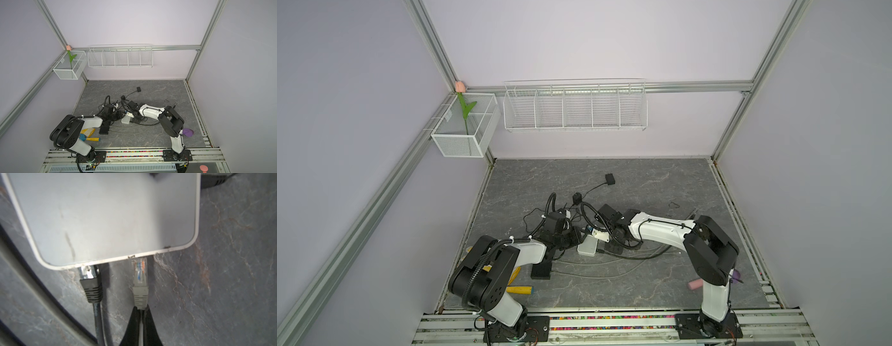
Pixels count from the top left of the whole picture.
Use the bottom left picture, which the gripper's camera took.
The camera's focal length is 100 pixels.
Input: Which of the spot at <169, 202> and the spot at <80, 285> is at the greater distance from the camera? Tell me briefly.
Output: It's the spot at <80, 285>.
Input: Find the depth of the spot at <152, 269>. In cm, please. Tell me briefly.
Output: Estimated at 9.3 centimetres.
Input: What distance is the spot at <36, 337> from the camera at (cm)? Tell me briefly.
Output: It's 9.5 centimetres away.
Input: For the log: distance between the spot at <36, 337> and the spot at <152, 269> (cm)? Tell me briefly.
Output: That's roughly 12.9 centimetres.
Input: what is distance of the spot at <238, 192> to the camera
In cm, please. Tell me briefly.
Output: Looks like 8.6 centimetres.
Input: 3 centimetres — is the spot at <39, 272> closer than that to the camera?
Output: no
